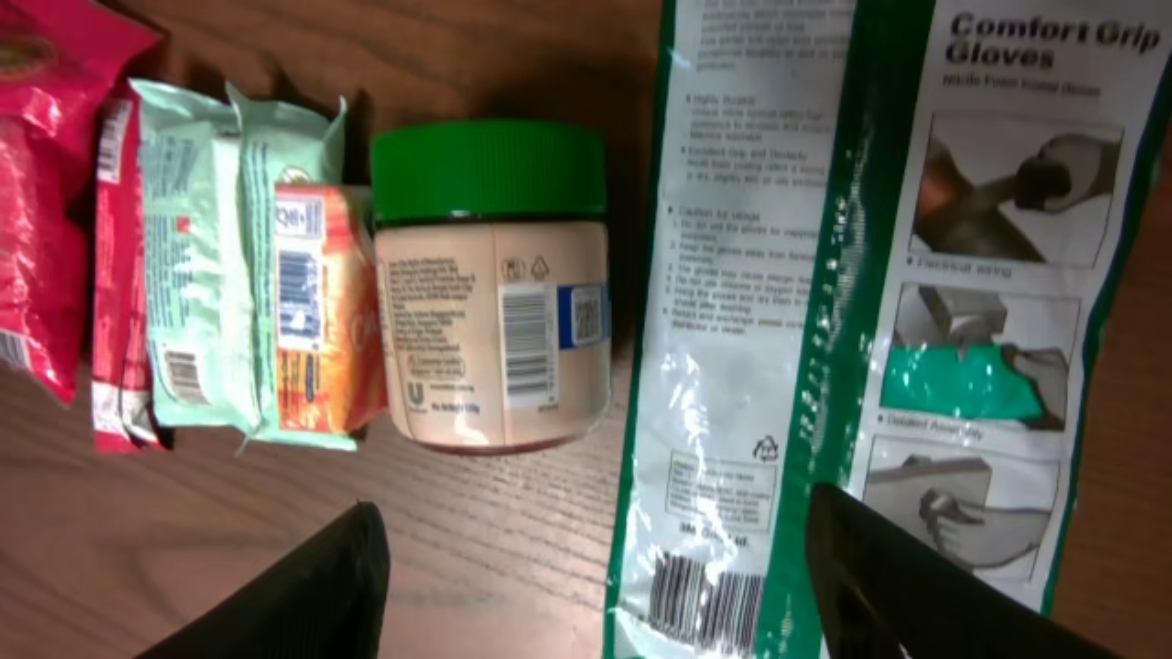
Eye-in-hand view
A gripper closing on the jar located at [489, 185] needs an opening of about 0.061 m.
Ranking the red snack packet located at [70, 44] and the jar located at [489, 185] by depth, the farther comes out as the red snack packet.
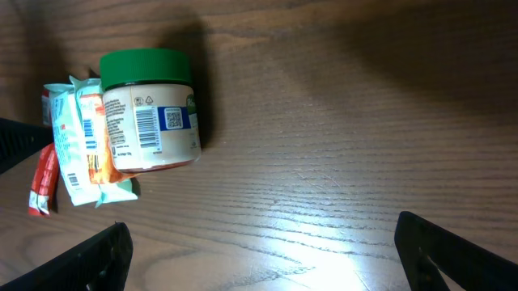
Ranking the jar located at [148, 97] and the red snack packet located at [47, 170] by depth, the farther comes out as the red snack packet.
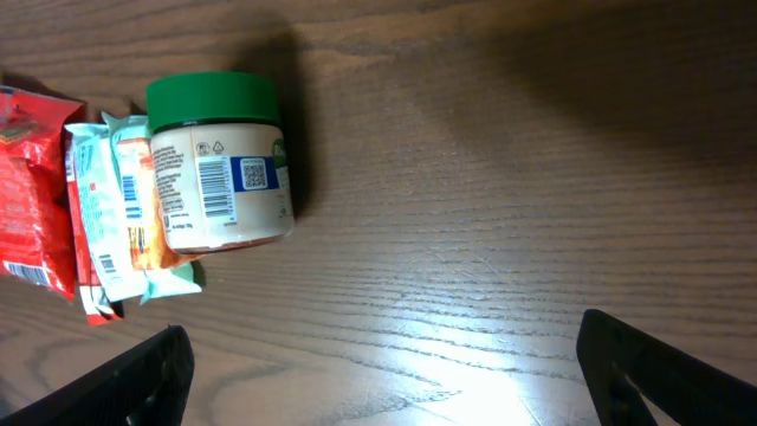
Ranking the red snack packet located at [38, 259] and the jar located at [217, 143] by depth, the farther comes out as the red snack packet.
